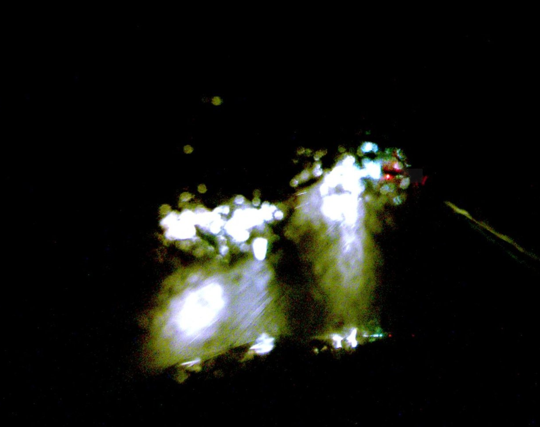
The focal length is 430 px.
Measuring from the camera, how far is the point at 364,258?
7282mm

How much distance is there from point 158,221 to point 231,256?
4.31 metres

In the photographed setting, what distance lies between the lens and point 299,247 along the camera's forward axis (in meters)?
8.58

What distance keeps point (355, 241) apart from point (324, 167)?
32.4 metres

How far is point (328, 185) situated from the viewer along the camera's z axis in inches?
1180

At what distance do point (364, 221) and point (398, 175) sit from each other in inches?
589

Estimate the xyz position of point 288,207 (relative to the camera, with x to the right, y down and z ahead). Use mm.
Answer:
(409, -125, 10286)

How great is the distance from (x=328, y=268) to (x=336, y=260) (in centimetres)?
42

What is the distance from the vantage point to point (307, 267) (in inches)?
271

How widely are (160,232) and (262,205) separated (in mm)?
3304

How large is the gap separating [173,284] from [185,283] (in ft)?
0.50

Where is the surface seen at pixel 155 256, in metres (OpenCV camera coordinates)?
(-2.03, 0.75, 8.89)

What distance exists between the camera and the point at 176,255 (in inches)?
362

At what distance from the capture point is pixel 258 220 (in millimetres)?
9654

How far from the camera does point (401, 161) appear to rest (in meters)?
25.7

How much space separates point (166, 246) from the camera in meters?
9.88

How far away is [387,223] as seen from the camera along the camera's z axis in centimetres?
1132

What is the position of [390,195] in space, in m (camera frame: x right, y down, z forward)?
(7.31, -1.01, 26.14)
